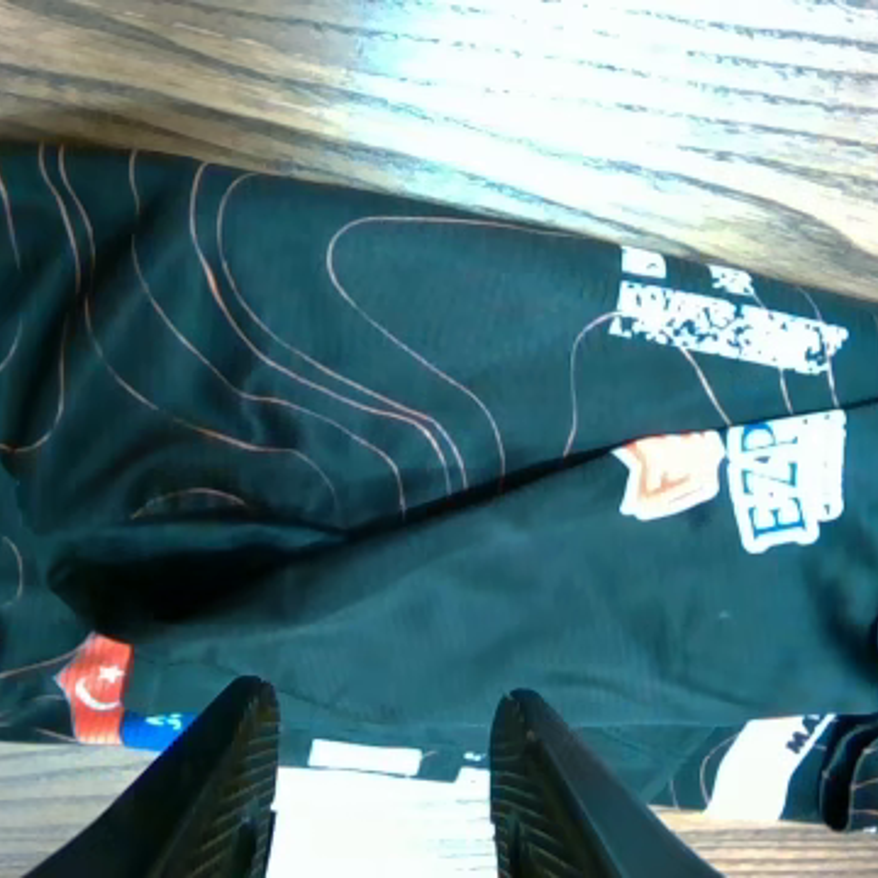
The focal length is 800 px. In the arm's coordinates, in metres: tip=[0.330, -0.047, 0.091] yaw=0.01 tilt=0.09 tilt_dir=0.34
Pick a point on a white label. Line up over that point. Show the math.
White label: pixel (786, 452)
Where the gripper would land: (354, 431)
Offset right in the image ≈ 0.098 m
Offset up in the image ≈ -0.005 m
Image right, in the arm's axes = (cos(yaw), sin(yaw)) = (cos(0.01), sin(0.01)) = (1.000, 0.010)
Image up, in the arm's axes = (-sin(yaw), cos(yaw)) = (-0.010, 1.000)
Move = offset right * image right + offset up * image up = 0.098 * (1.000, 0.010) + (-0.005) * (-0.010, 1.000) = (0.098, -0.004) m
Target = tip + move = (0.330, -0.047) + (0.098, -0.004) = (0.428, -0.051) m
Length of the move = sqrt(0.098^2 + (-0.004)^2) = 0.098 m
Lined up already (within 0.02 m)? 0.098 >= 0.02, so no
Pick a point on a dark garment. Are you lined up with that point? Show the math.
Dark garment: pixel (249, 406)
Where the gripper would land: (354, 431)
Offset right in the image ≈ -0.022 m
Offset up in the image ≈ 0.007 m
Image right, in the arm's axes = (cos(yaw), sin(yaw)) = (cos(0.01), sin(0.01)) = (1.000, 0.010)
Image up, in the arm's axes = (-sin(yaw), cos(yaw)) = (-0.010, 1.000)
Move = offset right * image right + offset up * image up = -0.022 * (1.000, 0.010) + 0.007 * (-0.010, 1.000) = (-0.022, 0.007) m
Target = tip + move = (0.330, -0.047) + (-0.022, 0.007) = (0.308, -0.040) m
Length of the move = sqrt((-0.022)^2 + 0.007^2) = 0.023 m
Lined up (within 0.02 m)? 0.023 >= 0.02, so no
